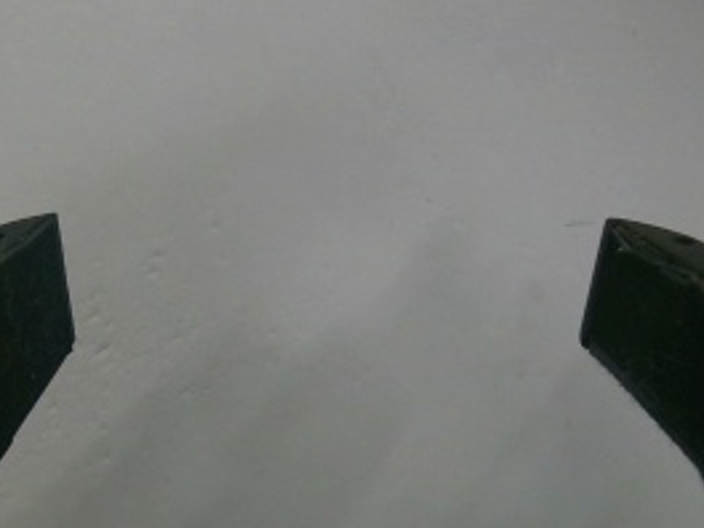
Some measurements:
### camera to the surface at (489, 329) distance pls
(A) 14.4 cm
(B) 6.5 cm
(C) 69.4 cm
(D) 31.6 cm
(A)

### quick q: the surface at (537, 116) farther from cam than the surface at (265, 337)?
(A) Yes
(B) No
(A)

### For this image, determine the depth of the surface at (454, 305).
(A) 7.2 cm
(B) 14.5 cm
(B)

